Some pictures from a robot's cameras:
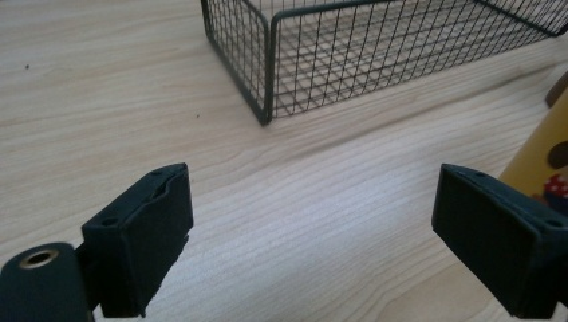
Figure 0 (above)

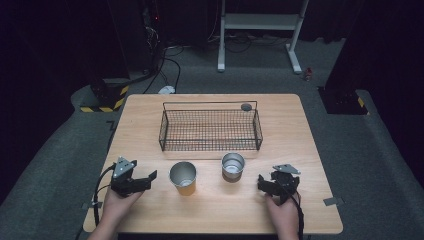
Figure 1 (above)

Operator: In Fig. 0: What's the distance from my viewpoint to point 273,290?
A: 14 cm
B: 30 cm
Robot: A
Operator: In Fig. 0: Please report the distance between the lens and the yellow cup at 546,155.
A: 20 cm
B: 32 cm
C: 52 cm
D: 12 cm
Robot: D
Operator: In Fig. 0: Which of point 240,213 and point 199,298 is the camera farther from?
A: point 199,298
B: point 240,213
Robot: B
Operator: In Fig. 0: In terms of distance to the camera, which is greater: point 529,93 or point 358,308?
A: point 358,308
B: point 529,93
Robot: B
